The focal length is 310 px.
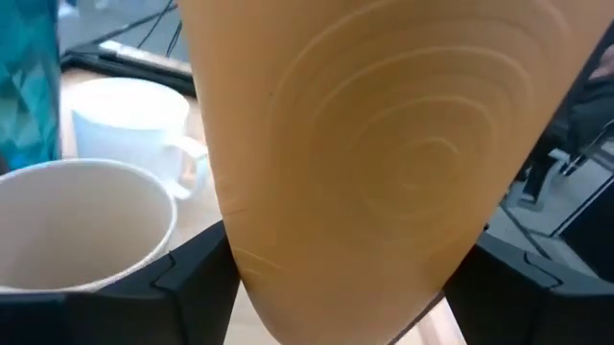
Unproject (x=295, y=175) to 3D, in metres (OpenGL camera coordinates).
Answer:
(-0.003, 0.000, -0.060)

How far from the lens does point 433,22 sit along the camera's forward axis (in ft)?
0.142

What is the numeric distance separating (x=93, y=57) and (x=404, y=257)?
707 mm

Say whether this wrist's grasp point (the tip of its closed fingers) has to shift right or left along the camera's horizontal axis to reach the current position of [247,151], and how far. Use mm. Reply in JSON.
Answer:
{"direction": "left", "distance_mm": 22}

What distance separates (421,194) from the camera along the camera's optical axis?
60mm

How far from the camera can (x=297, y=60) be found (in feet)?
0.158

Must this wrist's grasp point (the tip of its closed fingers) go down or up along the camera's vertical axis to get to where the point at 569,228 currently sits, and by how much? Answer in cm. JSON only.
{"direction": "down", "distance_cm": 36.4}

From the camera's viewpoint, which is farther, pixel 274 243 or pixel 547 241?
pixel 547 241

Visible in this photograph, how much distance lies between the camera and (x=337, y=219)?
64 millimetres

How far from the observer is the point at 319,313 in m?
0.083

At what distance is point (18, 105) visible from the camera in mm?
222

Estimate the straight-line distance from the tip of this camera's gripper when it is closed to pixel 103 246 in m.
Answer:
0.160

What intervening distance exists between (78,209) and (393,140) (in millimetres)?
188

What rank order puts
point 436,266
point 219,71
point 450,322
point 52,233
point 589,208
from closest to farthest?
point 219,71, point 436,266, point 52,233, point 450,322, point 589,208

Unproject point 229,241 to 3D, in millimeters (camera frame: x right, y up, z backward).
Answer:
(-22, -18, -85)

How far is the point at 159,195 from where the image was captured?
0.563 feet

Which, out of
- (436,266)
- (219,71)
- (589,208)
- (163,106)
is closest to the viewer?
(219,71)

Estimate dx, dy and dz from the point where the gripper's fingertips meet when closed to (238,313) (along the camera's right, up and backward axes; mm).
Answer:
(-64, -85, -123)

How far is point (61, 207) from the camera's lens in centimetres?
16.6

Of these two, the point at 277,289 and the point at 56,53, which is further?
the point at 56,53

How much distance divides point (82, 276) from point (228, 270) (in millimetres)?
162

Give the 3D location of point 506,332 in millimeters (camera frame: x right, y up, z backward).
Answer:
(44, -35, -69)

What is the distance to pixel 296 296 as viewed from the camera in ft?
0.263

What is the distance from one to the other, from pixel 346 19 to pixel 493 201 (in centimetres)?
5.1

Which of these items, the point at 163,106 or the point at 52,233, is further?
the point at 163,106

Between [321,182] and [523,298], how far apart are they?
4.9cm

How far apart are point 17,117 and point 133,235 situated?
5.51 inches
